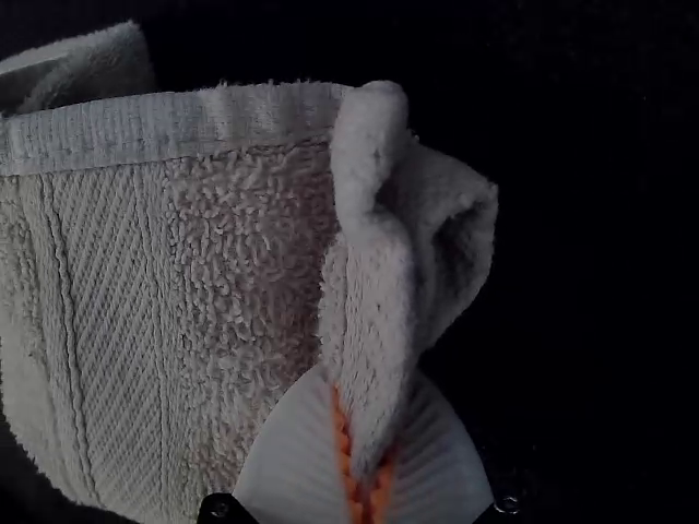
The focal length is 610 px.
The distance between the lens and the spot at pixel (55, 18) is 19.3 cm.
